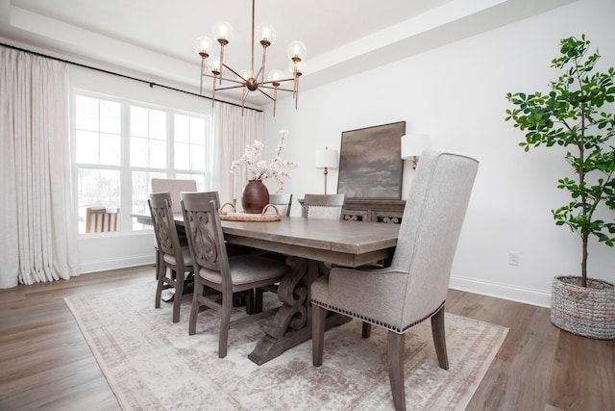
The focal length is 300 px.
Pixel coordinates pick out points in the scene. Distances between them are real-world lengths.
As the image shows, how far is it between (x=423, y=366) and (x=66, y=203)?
3.94 m

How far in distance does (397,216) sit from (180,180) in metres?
2.67

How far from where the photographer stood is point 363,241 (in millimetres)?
1206

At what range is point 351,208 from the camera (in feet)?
12.1

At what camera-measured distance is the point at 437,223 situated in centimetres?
125

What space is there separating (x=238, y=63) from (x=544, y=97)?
3435 millimetres

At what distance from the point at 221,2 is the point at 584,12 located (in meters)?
3.10

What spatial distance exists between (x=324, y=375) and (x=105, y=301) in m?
2.12

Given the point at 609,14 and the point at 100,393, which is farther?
the point at 609,14

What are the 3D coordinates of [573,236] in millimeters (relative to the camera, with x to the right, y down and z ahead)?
(2199, 254, 2471)

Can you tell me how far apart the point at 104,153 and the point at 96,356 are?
2974 millimetres

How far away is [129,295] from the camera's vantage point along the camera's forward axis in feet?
9.00

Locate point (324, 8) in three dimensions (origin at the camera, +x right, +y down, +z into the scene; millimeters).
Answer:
(160, -1876, 2844)

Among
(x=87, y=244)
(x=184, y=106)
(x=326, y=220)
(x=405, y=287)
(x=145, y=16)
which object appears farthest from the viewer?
(x=184, y=106)

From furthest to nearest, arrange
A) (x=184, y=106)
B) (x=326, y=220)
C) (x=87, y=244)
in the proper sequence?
(x=184, y=106) → (x=87, y=244) → (x=326, y=220)

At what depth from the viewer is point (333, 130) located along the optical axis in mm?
4289

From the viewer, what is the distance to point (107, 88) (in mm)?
3752

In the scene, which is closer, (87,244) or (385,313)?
(385,313)

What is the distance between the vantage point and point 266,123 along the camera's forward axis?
17.9 ft

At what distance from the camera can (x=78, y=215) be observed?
3621mm

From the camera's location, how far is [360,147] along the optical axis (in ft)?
12.7

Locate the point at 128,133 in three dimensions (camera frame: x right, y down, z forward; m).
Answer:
(-2.39, -0.96, 3.99)
